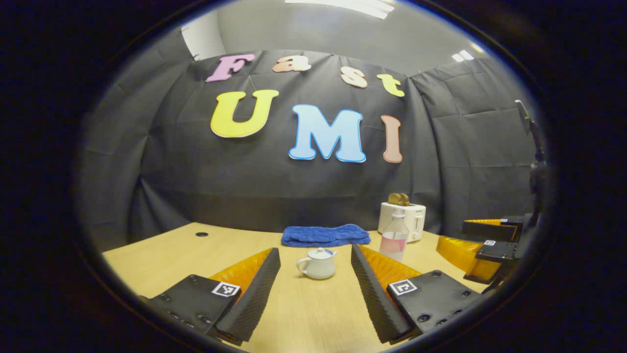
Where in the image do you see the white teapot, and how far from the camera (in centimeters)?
(317, 263), 31.5 centimeters

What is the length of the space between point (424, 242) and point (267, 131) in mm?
908

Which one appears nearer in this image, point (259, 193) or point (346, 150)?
point (259, 193)

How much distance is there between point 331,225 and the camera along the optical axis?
740 mm

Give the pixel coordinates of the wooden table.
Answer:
(161, 250)

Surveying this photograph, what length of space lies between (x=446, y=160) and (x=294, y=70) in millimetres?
1132

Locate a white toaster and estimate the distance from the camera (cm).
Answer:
(409, 220), 50.1 cm

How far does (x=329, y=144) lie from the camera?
0.731 m

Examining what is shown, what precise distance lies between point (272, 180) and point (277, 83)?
641 millimetres

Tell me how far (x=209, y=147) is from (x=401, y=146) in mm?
1044

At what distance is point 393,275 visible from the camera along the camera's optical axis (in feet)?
0.259

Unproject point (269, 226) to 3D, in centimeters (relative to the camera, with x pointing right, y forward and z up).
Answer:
(-20.8, 69.1, -25.0)

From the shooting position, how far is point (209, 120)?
0.633 meters

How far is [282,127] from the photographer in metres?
0.708

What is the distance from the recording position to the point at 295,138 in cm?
71.3

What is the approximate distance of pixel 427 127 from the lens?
0.790 meters

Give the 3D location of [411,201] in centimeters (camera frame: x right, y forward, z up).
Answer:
(57.3, 77.9, -13.9)

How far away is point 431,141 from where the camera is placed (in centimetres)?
77.6

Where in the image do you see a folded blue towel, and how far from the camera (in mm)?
(325,235), 605 mm

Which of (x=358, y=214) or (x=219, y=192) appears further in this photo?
(x=358, y=214)

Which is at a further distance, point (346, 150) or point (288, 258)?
point (346, 150)
